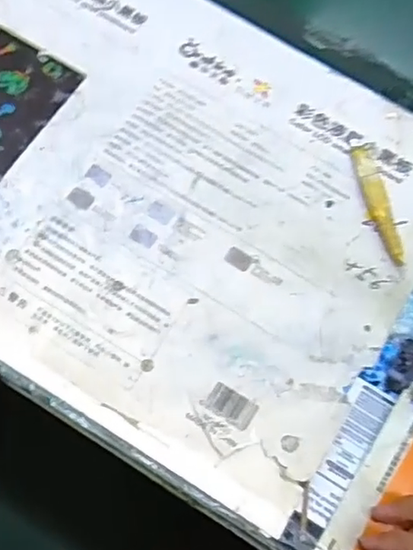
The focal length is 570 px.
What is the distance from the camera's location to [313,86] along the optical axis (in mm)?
533

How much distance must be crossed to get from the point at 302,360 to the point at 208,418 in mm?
86

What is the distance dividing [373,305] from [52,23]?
368mm

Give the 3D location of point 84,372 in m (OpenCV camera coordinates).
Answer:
(-0.090, 0.072, 0.405)

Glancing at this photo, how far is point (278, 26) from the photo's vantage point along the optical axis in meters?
1.25

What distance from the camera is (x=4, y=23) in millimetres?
516

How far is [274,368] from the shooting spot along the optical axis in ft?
1.40

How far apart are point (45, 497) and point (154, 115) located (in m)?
0.87

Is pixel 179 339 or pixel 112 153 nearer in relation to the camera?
pixel 179 339

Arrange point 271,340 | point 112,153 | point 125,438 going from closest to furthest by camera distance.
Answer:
1. point 125,438
2. point 271,340
3. point 112,153

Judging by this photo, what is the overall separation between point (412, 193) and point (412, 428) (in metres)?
0.20

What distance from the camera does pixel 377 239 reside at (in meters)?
0.48

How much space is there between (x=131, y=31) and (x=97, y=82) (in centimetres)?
6.3

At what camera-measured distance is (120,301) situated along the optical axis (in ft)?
1.41

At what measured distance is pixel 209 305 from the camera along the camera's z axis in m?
0.44

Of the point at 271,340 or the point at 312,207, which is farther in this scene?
the point at 312,207

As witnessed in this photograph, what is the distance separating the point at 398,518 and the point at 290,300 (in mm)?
174

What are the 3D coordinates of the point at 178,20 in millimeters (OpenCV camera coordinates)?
(-28, -223, 540)

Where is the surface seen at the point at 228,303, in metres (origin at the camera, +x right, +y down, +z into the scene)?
(0.016, 0.023, 0.443)

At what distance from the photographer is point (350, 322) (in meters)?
0.45

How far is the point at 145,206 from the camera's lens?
1.522ft

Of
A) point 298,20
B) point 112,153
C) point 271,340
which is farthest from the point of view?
point 298,20
